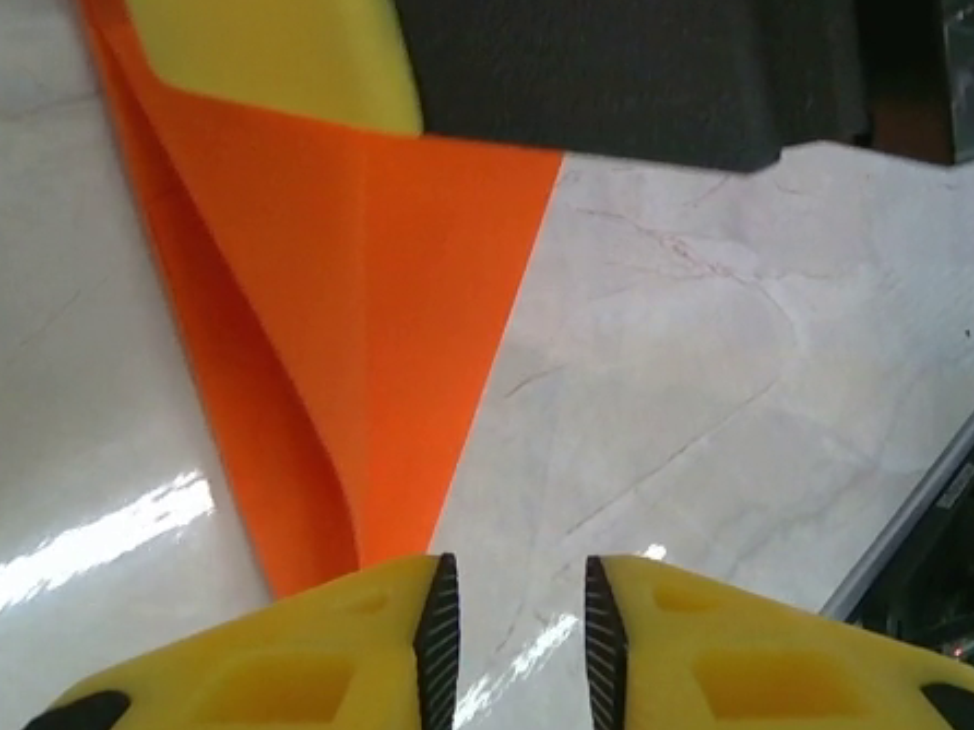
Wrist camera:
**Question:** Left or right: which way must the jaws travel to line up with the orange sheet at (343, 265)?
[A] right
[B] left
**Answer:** [B] left

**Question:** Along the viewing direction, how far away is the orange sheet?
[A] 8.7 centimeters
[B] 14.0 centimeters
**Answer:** [B] 14.0 centimeters

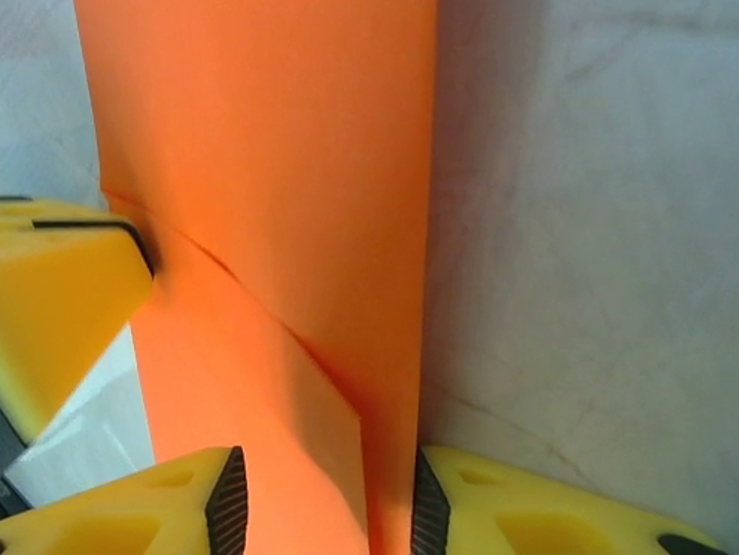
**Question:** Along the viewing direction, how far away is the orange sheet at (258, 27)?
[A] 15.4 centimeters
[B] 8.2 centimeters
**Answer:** [B] 8.2 centimeters

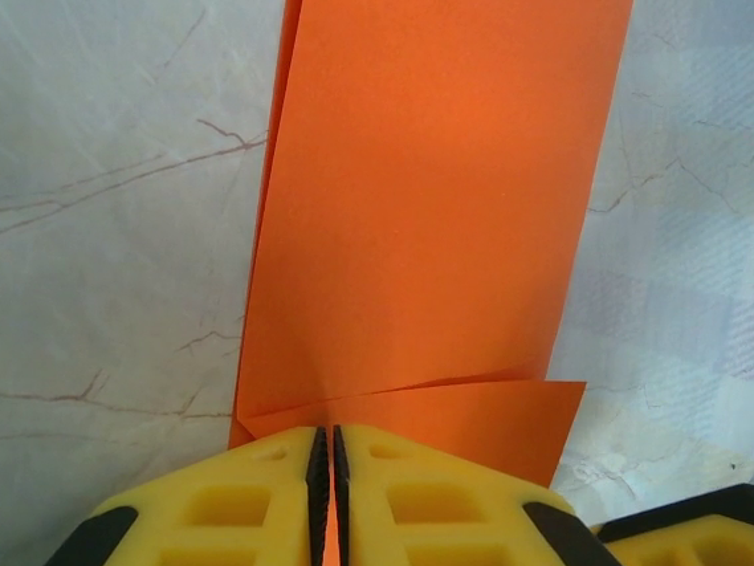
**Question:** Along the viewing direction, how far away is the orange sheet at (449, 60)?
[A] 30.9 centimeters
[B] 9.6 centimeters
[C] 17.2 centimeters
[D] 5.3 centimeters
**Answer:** [B] 9.6 centimeters

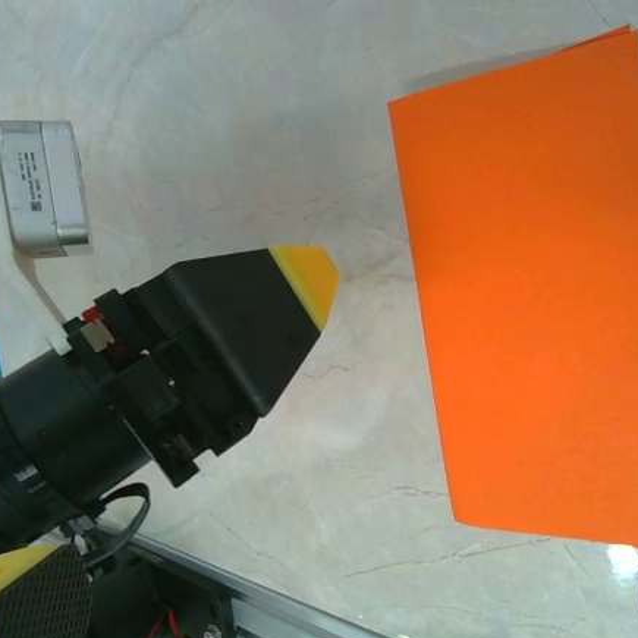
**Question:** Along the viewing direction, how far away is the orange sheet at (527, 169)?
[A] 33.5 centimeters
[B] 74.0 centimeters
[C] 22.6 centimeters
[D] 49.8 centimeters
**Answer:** [C] 22.6 centimeters

